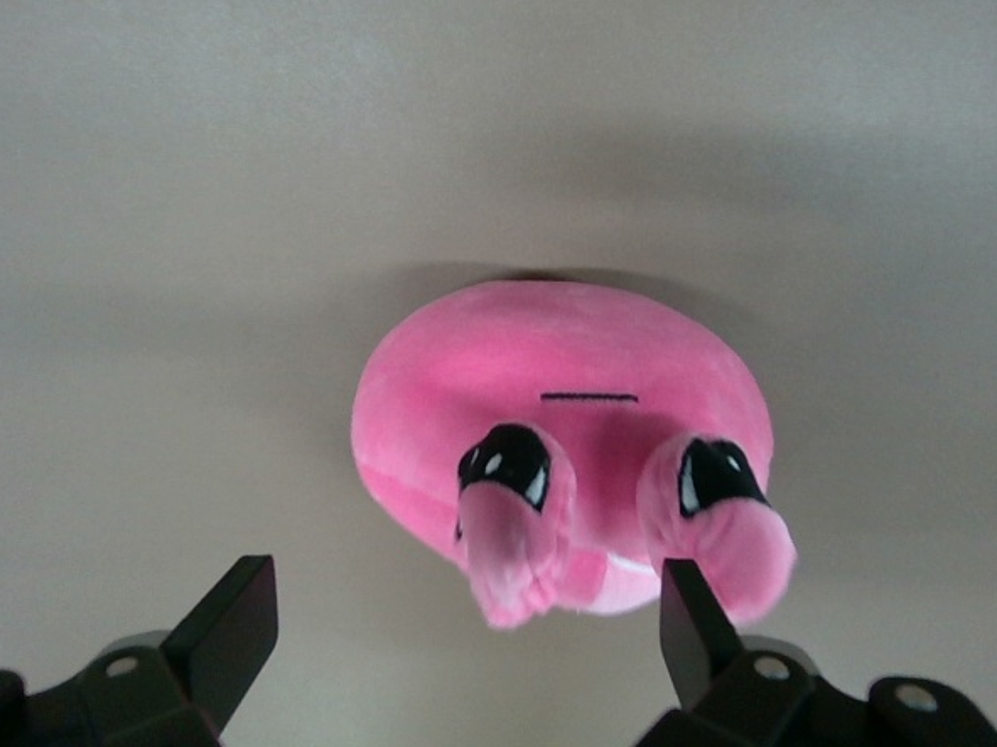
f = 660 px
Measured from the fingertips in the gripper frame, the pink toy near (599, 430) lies 0.042 m right, 0.028 m up and 0.067 m forward.
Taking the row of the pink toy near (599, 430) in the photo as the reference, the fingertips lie below it.
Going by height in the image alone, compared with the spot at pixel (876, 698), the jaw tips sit higher.
